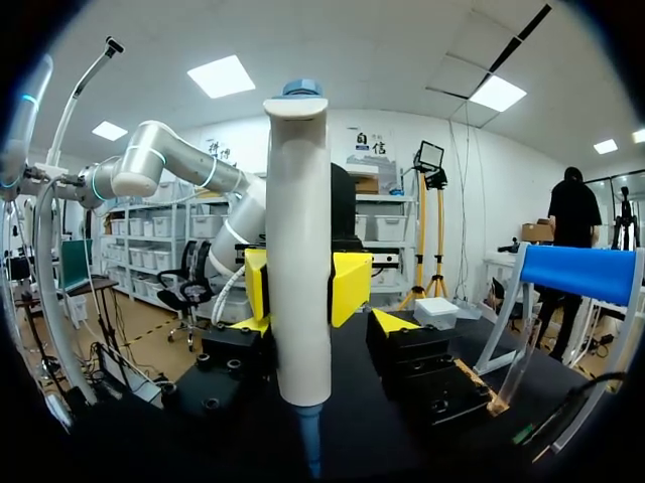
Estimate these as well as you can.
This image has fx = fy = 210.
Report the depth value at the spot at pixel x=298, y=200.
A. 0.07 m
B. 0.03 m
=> A
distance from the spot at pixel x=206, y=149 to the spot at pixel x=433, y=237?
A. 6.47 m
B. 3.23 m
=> B
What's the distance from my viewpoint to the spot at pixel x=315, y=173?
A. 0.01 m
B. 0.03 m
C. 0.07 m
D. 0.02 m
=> C
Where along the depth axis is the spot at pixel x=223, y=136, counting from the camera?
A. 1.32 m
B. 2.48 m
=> B
